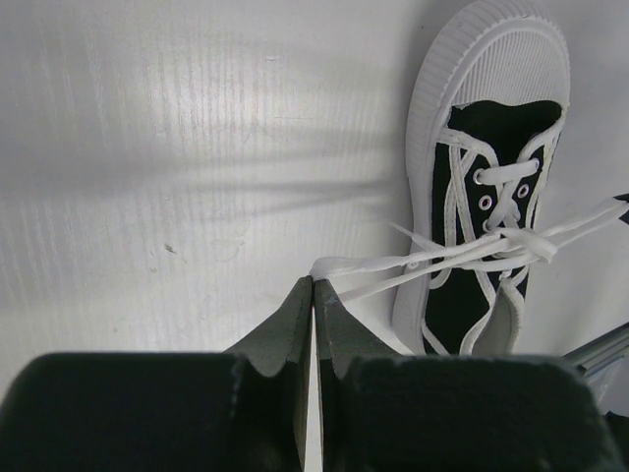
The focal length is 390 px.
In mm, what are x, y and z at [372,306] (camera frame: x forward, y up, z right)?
(294, -49, 42)

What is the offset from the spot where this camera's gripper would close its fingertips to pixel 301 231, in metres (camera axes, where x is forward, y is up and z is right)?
(0.080, 0.023, -0.008)

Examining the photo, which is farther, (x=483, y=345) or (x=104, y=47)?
(x=483, y=345)

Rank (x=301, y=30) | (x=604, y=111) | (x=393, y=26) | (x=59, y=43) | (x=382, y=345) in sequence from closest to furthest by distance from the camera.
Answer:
1. (x=382, y=345)
2. (x=59, y=43)
3. (x=301, y=30)
4. (x=393, y=26)
5. (x=604, y=111)

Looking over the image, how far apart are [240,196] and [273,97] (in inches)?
2.03

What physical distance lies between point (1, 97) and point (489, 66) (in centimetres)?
21.6

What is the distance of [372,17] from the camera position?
7.71 inches

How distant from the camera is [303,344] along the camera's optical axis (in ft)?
0.276

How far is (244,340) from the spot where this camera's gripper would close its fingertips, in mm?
64

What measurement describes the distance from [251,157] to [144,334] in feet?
0.360

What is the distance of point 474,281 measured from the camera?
0.243 metres

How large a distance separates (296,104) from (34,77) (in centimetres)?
10.8

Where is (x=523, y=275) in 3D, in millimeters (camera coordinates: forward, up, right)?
(251, -22, 135)

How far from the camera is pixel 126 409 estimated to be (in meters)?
0.031

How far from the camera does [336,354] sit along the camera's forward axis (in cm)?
7.7

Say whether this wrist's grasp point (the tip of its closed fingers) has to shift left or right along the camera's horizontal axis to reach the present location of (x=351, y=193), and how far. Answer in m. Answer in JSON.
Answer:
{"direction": "right", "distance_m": 0.022}

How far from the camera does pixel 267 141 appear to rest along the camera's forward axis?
19.5 centimetres

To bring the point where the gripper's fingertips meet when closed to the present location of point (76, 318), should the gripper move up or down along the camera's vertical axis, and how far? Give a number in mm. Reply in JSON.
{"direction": "down", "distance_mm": 19}

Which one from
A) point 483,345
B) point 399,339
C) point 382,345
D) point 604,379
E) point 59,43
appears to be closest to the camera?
point 382,345

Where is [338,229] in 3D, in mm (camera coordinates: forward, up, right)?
(244, 8, 13)

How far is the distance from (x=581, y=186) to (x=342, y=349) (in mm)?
409

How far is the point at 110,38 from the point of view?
0.145 m

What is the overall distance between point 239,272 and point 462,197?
0.440 ft

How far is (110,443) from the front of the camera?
0.029 meters

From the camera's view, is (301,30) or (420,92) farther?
(420,92)

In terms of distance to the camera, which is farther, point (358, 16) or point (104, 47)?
point (358, 16)

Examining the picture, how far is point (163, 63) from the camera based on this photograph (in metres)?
0.157
